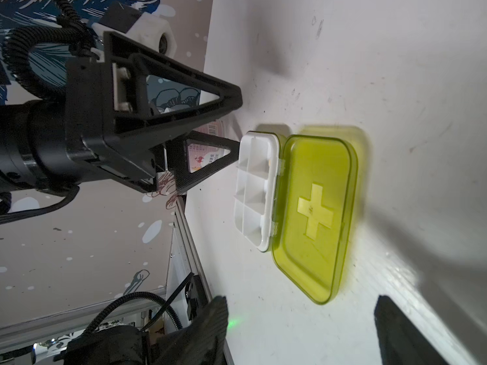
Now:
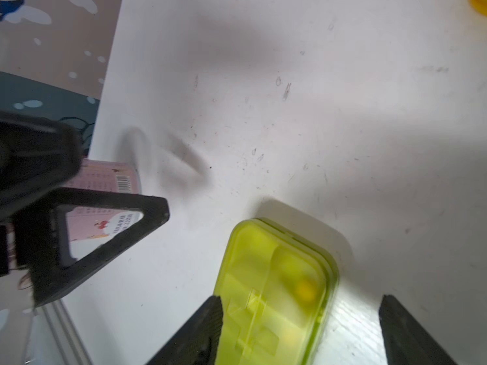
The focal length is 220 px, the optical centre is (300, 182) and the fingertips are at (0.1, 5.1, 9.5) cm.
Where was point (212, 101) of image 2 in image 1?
[267, 52]
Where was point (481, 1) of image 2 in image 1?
out of view
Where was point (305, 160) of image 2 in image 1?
[330, 92]
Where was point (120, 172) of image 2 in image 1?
[211, 122]
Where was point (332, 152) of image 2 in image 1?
[351, 80]
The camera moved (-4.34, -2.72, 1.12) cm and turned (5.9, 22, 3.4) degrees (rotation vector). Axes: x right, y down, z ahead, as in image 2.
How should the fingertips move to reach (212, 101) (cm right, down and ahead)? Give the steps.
In image 1: (267, 52)
Lens distortion: small
Corrected for the turn = (267, 52) rotated by (-5.9, -22, -3.4) degrees = (167, 69)
Shift in x = 167 − 212 = -45 px
Pixels from centre = 167 − 300 = -133 px
Depth = (focal length × move right − pixels from centre × move ahead) / shift = (220 × (-4.34) − (-133) × 1.12) / (-45) = (-954.8 − (-148.96)) / (-45) = -805.84 / (-45) = 17.9 cm
Right of the camera ≈ -7.2 cm
Down from the camera ≈ -6.1 cm
Offset = (right, down, depth) − fingertips = (-7.2, -6.1, 17.9) − (0.1, 5.1, 9.5) = (-7.3, -11.2, 8.4) cm
If I closed now, would that point be between the fingertips? no
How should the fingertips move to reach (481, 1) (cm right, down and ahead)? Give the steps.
In image 1: out of view, so can't triangulate
Depth by eye ≈ 9.4 cm
Right of the camera ≈ 7.8 cm
Down from the camera ≈ -7.2 cm
Offset = (right, down, depth) − fingertips = (7.8, -7.2, 9.4) − (0.1, 5.1, 9.5) = (7.7, -12.3, -0.1) cm
If I closed now, would that point be between the fingertips? no
